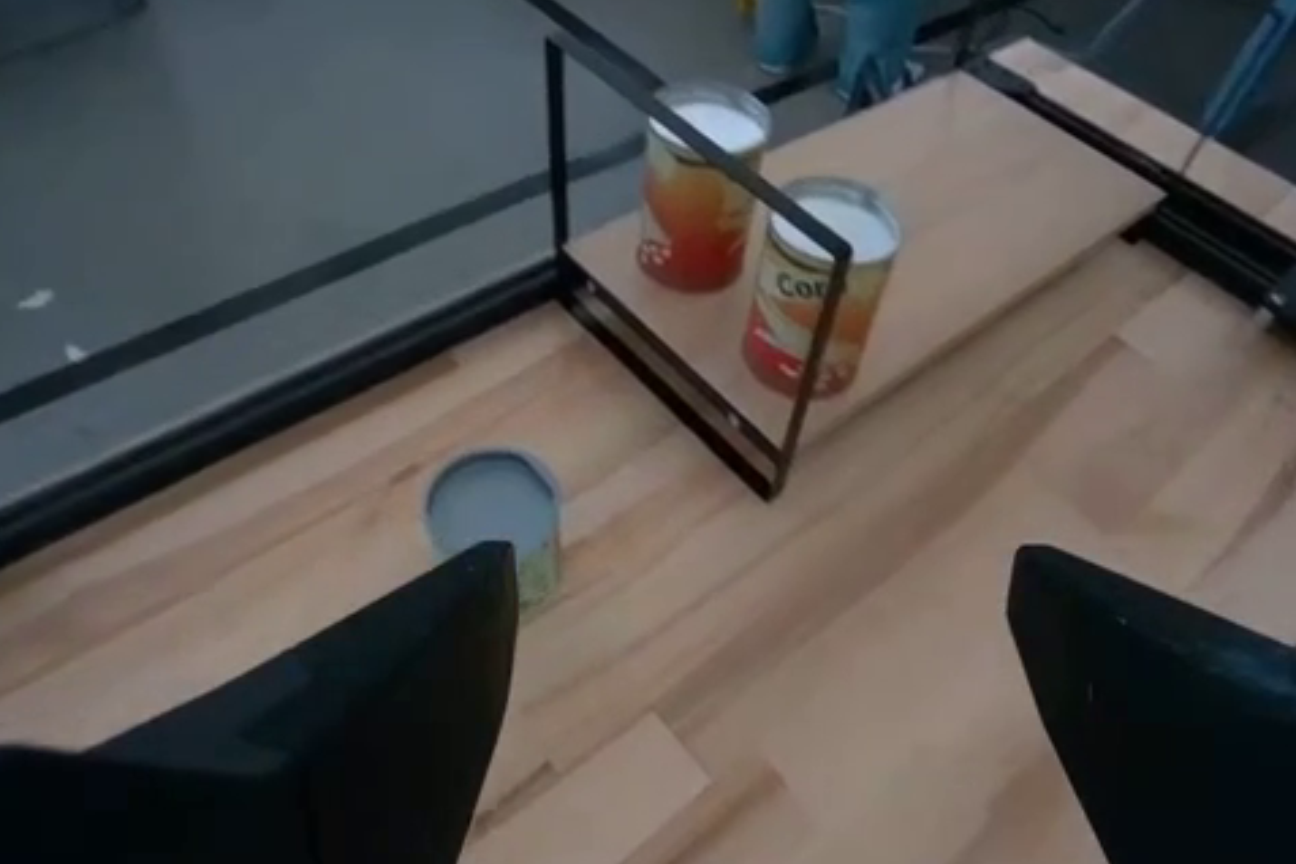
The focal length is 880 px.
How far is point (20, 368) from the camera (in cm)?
156.0
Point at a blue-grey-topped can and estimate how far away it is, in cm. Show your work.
Pixel: (490, 493)
Opposite edges: (439, 475), (558, 551)
Size in pixels = √((558 − 439)² + (551 − 475)²) = 141 px
True size ≈ 6.9 cm
Depth = focal length × true size ÷ size in pixels = 880 × 6.9 ÷ 141 = 43.1 cm
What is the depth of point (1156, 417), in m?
0.572
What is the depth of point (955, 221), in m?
0.606
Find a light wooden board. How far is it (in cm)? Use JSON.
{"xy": [1009, 199], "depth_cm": 62.9}
